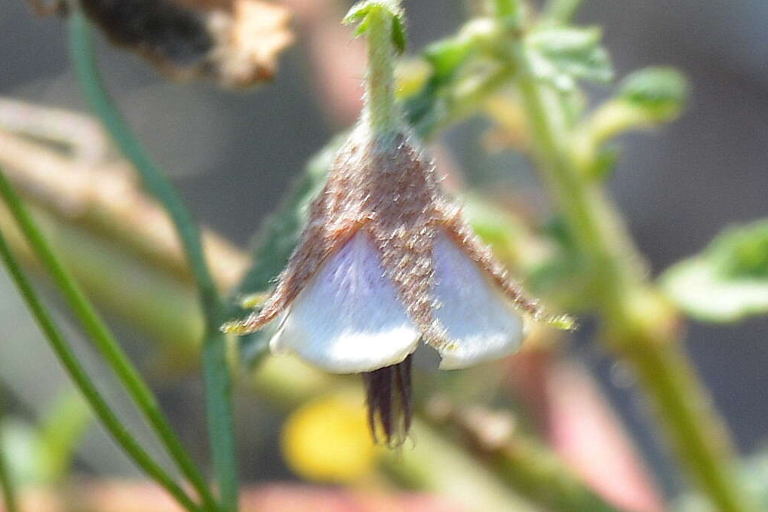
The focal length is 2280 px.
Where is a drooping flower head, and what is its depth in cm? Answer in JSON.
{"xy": [390, 278], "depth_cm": 7.4}
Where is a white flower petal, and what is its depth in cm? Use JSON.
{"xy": [348, 314], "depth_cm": 7.3}
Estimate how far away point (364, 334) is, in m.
0.07
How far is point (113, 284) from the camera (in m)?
0.12
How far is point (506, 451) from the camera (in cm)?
10.0
